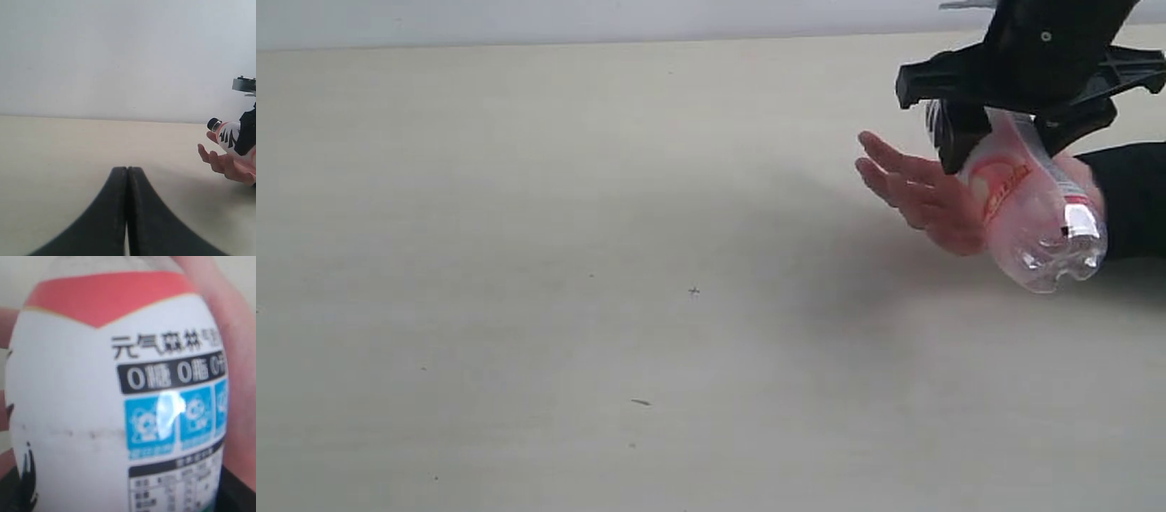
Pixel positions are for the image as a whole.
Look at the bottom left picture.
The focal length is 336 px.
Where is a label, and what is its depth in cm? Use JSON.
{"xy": [120, 420], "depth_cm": 7.2}
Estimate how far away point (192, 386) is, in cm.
7.6
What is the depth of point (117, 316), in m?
0.074
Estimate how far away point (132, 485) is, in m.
0.075
